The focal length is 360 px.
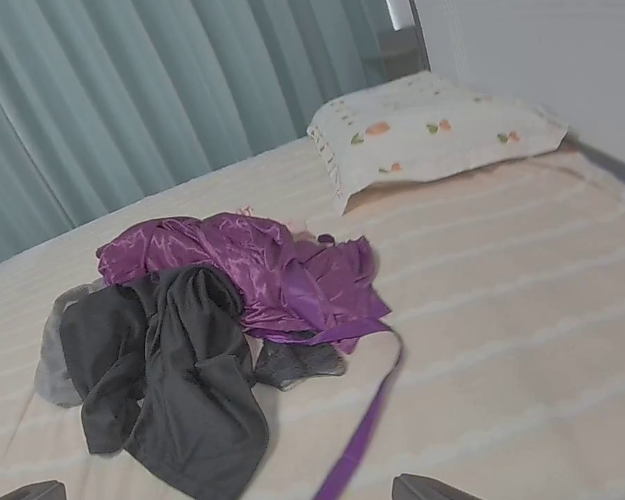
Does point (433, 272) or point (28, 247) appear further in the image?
point (28, 247)

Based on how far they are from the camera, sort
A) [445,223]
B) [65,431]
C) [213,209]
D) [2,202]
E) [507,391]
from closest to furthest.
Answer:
[507,391]
[65,431]
[445,223]
[213,209]
[2,202]

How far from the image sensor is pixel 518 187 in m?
0.565

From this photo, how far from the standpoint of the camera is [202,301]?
38.1 cm

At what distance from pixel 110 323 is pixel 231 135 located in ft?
4.255

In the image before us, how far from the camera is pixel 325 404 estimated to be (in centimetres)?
31.2

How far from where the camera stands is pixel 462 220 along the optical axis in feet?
1.713

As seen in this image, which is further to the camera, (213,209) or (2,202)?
(2,202)

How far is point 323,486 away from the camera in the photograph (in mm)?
242

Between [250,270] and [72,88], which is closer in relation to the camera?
[250,270]

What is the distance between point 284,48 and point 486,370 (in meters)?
1.455

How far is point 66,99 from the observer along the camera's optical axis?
1.312 m

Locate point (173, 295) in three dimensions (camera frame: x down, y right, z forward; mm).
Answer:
(50, -156, 382)

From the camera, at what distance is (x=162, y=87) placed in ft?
4.510

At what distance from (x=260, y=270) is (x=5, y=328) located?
71.8 cm

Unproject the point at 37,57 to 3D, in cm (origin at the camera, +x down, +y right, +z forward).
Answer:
(-91.2, -112.8, 119.7)

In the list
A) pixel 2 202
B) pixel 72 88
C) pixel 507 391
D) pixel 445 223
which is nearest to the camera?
pixel 507 391

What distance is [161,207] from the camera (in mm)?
1052

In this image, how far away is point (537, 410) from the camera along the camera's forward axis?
0.259 metres

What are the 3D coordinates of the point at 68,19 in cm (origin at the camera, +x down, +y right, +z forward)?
(-102.0, -94.0, 116.0)

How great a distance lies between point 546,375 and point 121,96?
166.2 cm

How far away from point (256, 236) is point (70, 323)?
25.8 cm

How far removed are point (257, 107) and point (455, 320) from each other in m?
1.349
